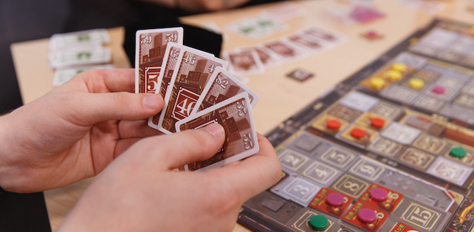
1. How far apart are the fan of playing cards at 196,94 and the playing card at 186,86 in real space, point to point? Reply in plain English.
I'd say 1 centimeter.
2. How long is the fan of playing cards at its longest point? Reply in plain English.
Around 13 centimeters long.
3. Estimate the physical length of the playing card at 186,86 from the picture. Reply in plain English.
Around 7 centimeters, longest side.
